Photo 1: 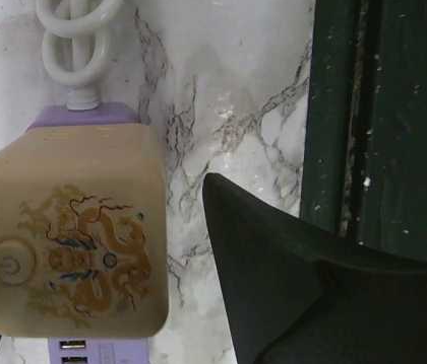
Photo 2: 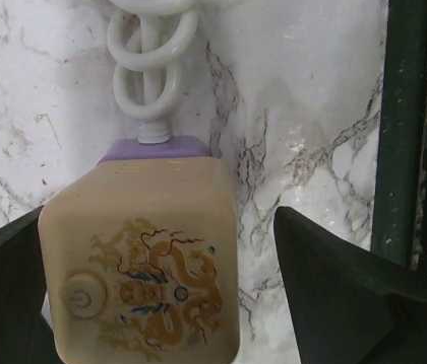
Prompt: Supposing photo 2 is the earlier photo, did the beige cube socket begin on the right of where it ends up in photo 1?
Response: yes

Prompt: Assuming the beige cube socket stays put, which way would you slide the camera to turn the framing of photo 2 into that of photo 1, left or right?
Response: right

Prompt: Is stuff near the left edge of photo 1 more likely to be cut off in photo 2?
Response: no

